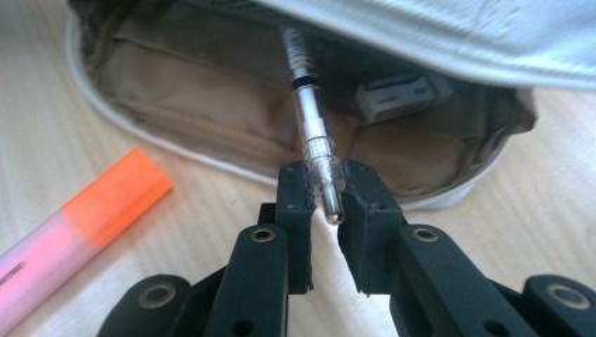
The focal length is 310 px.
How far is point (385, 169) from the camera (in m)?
0.138
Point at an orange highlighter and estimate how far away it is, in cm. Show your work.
Position in the image: (85, 216)
Edges: (50, 218), (88, 260)
Apparent size = sqrt((88 - 50)^2 + (260 - 218)^2) = 57 px
Actual size: about 2.3 cm
Distance = focal length * actual size / apparent size = 310 * 2.3 / 57 = 12.5 cm
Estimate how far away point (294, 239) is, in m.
0.069
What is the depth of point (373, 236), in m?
0.072
